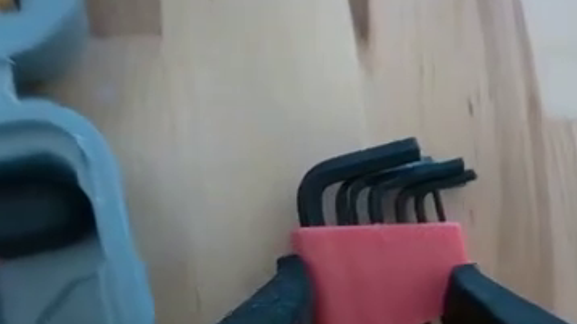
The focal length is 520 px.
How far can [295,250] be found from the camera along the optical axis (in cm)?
10.3

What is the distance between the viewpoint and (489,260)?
0.113 m

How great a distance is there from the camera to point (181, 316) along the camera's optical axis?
10.5cm

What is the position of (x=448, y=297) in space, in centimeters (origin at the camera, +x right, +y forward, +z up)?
(3.0, 9.4, -2.5)

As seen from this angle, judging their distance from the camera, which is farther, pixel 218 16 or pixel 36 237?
pixel 218 16

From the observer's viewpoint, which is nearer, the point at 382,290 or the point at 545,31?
the point at 382,290

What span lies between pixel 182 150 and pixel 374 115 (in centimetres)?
4.3

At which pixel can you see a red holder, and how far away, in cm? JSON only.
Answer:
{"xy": [376, 290], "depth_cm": 9.9}

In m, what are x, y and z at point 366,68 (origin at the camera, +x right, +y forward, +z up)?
(0.018, 0.121, 0.021)

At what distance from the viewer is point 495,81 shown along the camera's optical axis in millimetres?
123

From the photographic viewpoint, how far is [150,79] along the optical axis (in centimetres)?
11.6

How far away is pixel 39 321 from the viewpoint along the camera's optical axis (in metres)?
0.095

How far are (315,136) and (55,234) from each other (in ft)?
0.182

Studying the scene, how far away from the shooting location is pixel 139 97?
115mm

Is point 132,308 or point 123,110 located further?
point 123,110

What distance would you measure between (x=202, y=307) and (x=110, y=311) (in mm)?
20

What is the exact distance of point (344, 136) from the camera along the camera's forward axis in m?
0.117
